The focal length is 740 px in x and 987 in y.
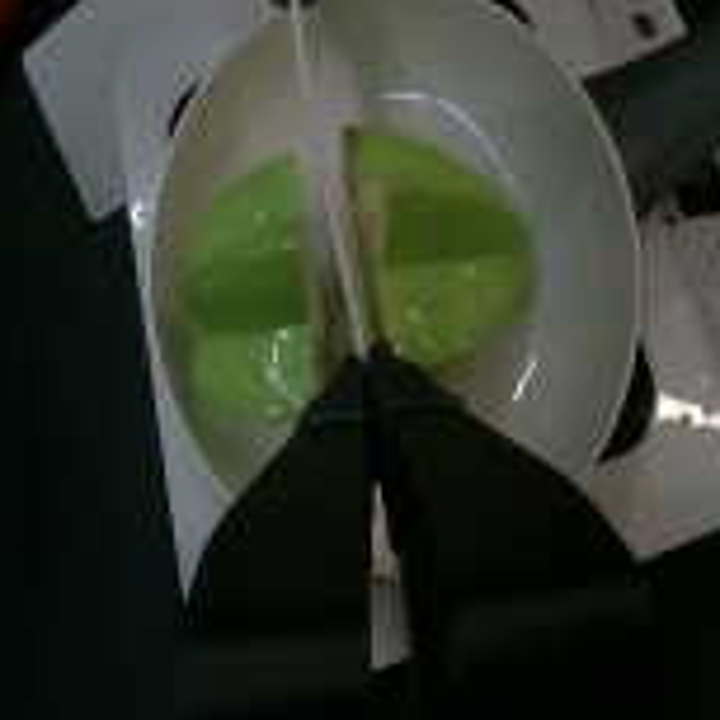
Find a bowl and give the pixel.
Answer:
(571,157)

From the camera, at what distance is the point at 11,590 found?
8.28 inches

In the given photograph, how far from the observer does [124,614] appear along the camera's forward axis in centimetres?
20.9

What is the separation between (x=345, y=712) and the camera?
7.3 cm

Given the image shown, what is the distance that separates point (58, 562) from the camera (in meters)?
0.21

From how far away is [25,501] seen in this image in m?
0.21

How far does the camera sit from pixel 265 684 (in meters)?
0.07

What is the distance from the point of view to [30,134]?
0.786 ft

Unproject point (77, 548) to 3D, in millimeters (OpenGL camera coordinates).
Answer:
(-80, -40, -213)

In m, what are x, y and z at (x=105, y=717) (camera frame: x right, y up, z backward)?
(-0.069, -0.072, -0.205)

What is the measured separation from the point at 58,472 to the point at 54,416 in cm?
1.3

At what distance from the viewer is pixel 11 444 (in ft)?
0.72
